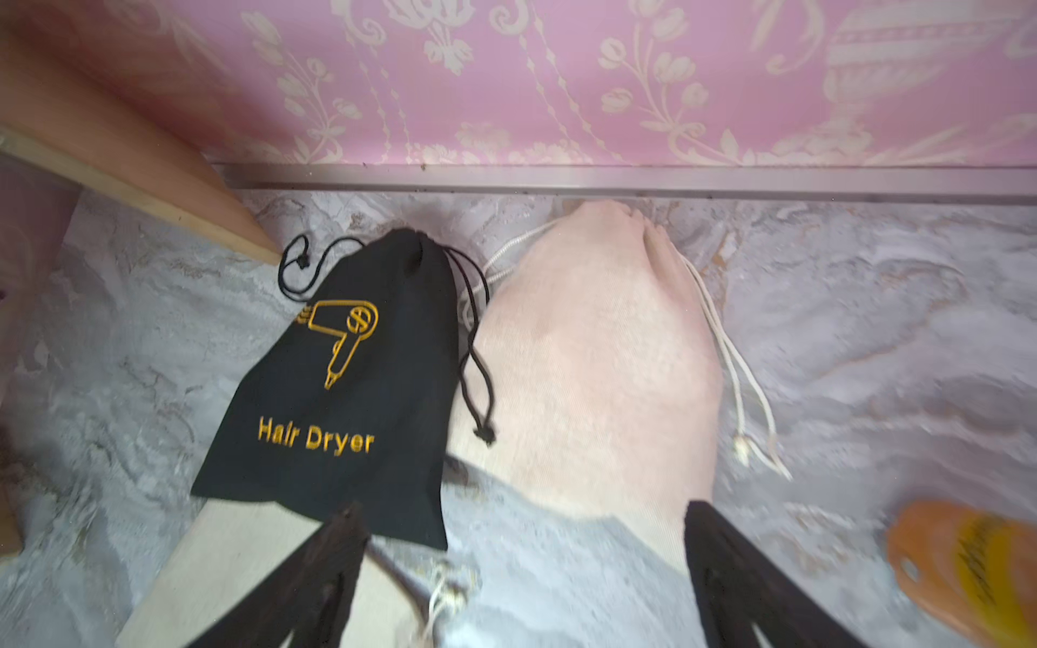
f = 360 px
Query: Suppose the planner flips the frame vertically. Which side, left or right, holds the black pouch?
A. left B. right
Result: A.
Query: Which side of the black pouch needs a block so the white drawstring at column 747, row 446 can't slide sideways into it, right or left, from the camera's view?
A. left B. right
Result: B.
